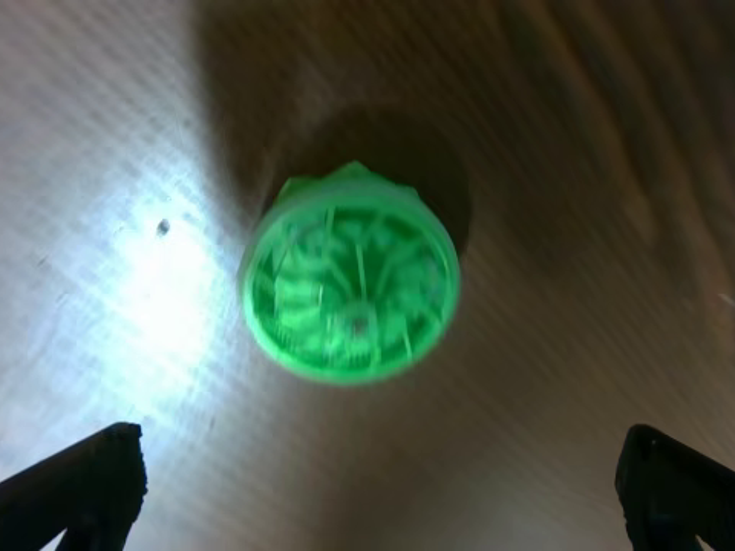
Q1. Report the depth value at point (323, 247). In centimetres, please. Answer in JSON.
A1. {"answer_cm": 11.0}

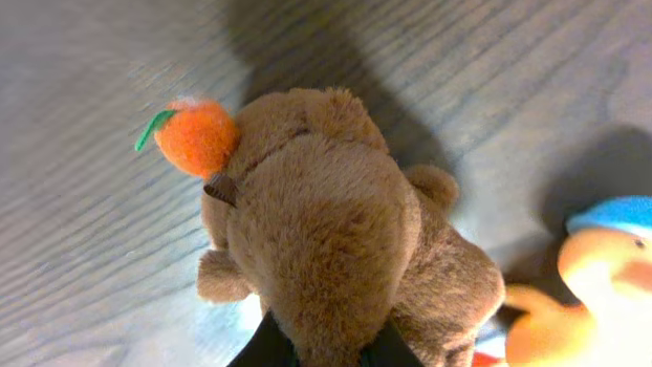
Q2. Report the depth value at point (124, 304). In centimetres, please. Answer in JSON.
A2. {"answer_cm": 17.8}

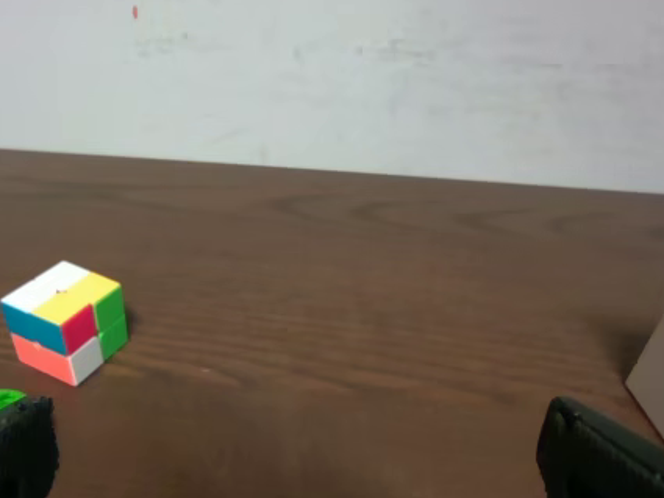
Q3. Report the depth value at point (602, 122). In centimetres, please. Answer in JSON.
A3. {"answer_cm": 59.0}

